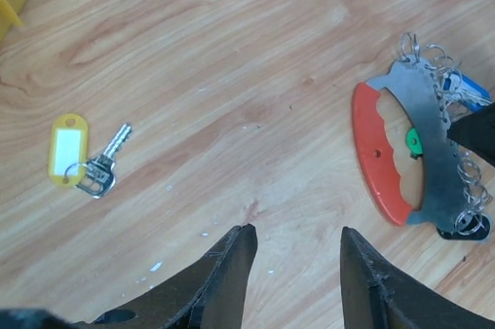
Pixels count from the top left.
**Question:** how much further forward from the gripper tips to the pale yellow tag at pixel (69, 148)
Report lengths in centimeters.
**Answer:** Approximately 10.9 cm.

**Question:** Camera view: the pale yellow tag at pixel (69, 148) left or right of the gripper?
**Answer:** Left.

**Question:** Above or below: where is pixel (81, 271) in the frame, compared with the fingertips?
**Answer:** Below.

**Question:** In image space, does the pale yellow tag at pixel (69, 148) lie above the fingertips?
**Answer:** Yes.

